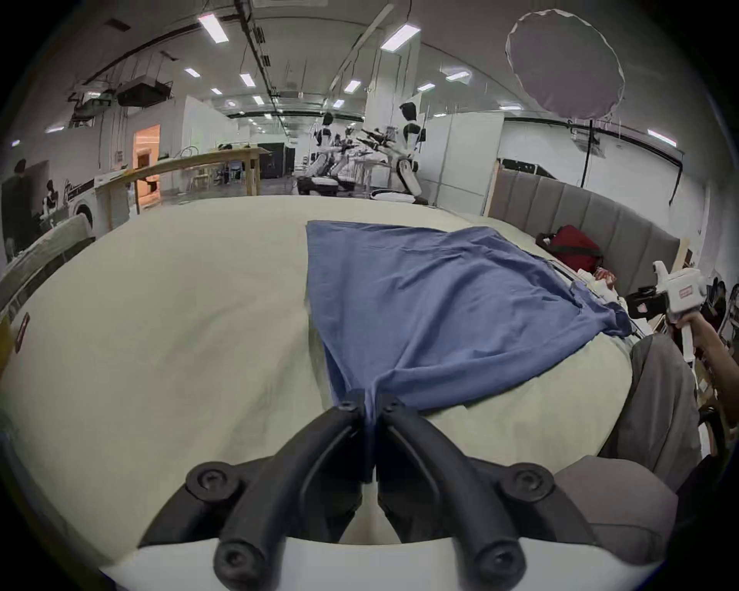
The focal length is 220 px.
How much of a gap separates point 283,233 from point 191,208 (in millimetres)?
644

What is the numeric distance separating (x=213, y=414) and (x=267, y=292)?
0.498 feet

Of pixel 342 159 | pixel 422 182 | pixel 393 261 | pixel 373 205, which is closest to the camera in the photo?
pixel 393 261

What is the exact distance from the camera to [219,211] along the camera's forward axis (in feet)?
1.94

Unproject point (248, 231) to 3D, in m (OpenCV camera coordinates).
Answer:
(-0.264, -0.143, 0.418)

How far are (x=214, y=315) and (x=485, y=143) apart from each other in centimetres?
330.4

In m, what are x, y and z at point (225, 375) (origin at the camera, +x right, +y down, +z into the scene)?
(-0.109, 0.060, 0.136)

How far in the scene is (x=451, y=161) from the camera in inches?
110.79

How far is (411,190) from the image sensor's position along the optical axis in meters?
2.49

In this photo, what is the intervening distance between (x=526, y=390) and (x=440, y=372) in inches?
3.63

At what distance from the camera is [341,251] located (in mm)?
343

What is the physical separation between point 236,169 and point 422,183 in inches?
195.43

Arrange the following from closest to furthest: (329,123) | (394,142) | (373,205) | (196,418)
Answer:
(196,418), (373,205), (394,142), (329,123)

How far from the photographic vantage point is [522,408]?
136 millimetres

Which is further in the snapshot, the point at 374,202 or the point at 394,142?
the point at 394,142

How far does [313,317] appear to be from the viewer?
199 mm

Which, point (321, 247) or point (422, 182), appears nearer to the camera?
point (321, 247)

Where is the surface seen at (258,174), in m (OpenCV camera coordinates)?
(-1.152, -1.261, 1.851)

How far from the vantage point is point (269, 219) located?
1.671 ft

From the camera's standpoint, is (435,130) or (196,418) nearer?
(196,418)

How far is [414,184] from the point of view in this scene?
8.046ft

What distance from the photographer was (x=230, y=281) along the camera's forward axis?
24.2 centimetres

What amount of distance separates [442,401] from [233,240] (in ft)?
1.42
